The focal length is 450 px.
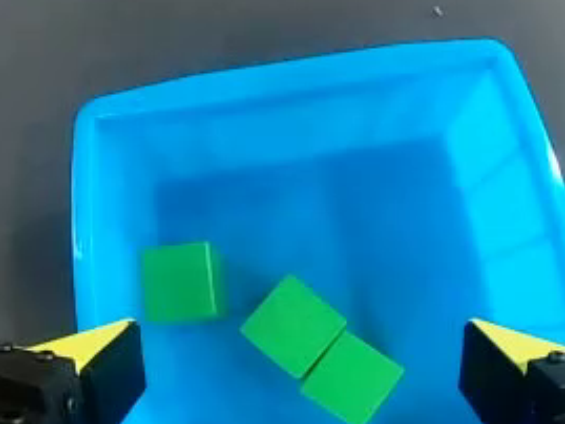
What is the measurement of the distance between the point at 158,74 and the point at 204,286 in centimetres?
12.6

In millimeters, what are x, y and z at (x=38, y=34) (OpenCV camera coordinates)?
(-167, -115, 250)

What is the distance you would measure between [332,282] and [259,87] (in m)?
0.093

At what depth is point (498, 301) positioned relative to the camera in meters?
0.181

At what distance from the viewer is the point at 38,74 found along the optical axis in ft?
0.792

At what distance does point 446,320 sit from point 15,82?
0.932 ft

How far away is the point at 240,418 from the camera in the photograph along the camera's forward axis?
18.3 cm

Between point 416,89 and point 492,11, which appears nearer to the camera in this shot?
point 416,89

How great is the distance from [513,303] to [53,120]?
0.258 metres

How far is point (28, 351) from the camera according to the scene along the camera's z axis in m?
0.084

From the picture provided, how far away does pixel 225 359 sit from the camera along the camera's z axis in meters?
0.190

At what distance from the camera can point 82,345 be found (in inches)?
3.79

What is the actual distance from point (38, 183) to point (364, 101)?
18.0 cm

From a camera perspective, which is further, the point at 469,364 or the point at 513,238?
the point at 513,238

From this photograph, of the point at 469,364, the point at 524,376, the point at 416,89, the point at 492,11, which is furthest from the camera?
the point at 492,11

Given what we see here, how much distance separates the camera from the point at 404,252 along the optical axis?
19.7 centimetres

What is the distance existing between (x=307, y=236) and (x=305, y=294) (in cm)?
4.3

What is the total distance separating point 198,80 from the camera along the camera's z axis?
15.0 centimetres

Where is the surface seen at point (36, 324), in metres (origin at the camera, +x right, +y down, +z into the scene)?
(-0.129, 0.061, 0.202)

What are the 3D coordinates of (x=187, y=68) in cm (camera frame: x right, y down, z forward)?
(-5.3, -7.9, 23.4)

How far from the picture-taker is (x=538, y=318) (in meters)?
0.154

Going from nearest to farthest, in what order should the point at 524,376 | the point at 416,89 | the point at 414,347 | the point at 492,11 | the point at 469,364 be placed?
1. the point at 524,376
2. the point at 469,364
3. the point at 416,89
4. the point at 414,347
5. the point at 492,11

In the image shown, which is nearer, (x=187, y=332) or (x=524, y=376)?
(x=524, y=376)
